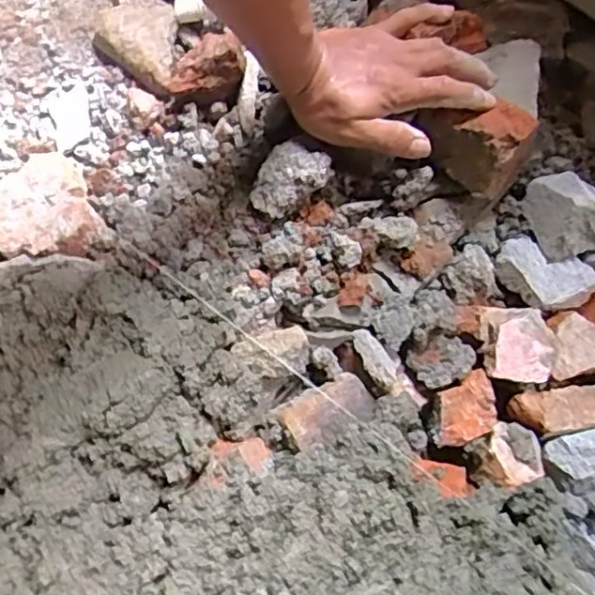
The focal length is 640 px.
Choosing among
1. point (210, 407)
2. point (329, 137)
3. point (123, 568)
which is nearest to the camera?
point (123, 568)

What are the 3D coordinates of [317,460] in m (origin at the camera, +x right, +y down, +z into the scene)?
(0.013, 0.110, 0.426)

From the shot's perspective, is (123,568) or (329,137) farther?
(329,137)

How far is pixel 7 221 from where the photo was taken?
477mm

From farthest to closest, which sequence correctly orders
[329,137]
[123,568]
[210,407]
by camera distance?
1. [329,137]
2. [210,407]
3. [123,568]

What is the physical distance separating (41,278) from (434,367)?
0.957 ft

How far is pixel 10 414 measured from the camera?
0.426m

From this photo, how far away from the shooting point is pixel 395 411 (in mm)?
447

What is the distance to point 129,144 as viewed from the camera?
53.0cm

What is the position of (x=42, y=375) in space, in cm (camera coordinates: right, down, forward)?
(-17.9, 5.5, 43.5)

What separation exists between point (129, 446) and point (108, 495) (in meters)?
0.035

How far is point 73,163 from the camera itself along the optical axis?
516 millimetres

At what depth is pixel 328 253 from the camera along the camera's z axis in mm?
497

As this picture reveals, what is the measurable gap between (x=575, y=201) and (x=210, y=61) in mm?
299

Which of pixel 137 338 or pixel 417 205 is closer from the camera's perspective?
pixel 137 338

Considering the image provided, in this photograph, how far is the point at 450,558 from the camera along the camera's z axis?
412 millimetres

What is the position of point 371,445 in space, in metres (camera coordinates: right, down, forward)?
(0.049, 0.099, 0.426)

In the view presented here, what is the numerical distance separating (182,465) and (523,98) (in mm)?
382

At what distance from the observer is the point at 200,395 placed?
0.440m

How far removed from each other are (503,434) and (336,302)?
15.5 centimetres

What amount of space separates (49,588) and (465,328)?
0.339m

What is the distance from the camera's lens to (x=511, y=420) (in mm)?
478

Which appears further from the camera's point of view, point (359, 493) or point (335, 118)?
point (335, 118)
